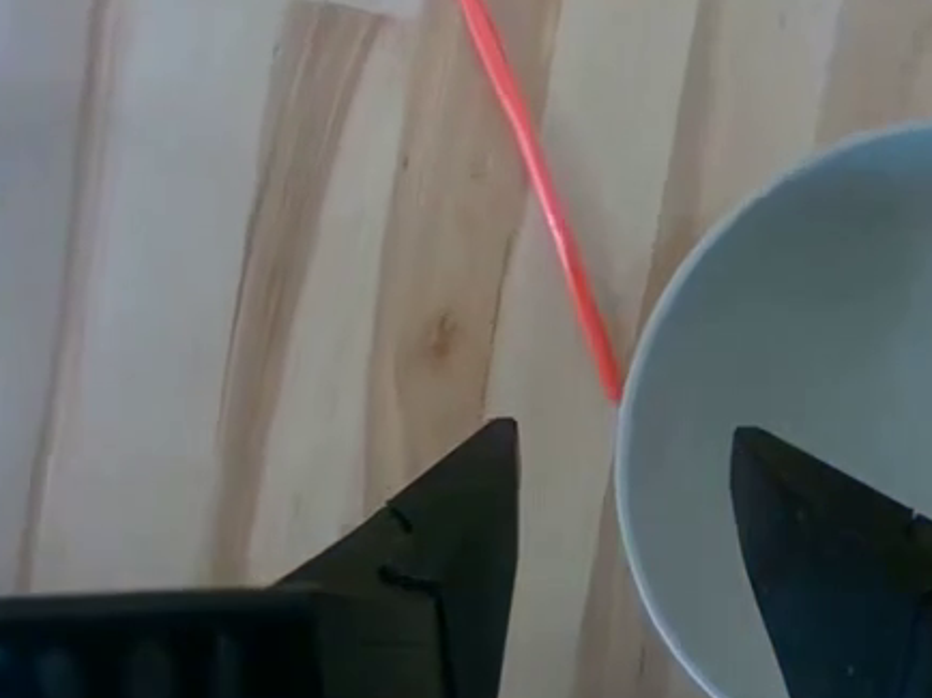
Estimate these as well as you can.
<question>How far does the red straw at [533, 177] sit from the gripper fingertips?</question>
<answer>roughly 13.5 cm</answer>
